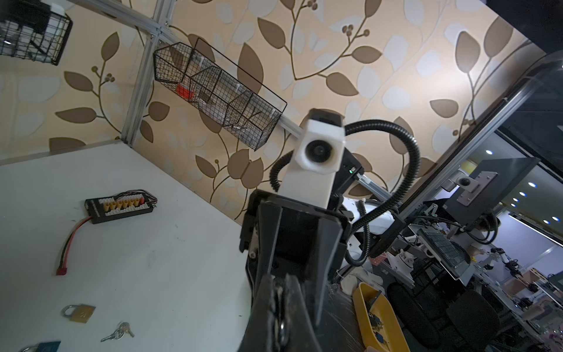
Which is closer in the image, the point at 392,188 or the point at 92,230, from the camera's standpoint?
the point at 92,230

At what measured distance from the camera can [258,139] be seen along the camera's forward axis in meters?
0.59

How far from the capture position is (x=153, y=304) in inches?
17.01

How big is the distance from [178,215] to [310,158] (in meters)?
0.62

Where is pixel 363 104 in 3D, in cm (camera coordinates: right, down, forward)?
(26.5, -21.6, 63.4)

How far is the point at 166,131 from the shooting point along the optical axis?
79.3cm

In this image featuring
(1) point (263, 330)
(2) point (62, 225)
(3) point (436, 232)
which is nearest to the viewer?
(1) point (263, 330)

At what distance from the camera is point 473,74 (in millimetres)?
559

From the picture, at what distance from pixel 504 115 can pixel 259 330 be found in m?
0.82

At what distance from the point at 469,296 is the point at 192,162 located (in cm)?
277.8

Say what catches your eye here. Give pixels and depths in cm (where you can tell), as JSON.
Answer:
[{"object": "blue padlock", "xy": [45, 347]}, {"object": "brass padlock", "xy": [80, 313], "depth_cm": 35.6}]

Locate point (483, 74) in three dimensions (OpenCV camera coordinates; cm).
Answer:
(57.2, -26.9, 55.4)

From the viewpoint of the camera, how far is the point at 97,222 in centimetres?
48.9

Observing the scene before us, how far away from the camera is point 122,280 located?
1.419ft

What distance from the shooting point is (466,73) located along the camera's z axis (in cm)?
56.1

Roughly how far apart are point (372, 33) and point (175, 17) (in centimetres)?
63.9

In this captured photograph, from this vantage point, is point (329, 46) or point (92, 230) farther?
point (329, 46)

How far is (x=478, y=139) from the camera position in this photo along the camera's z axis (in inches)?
22.58
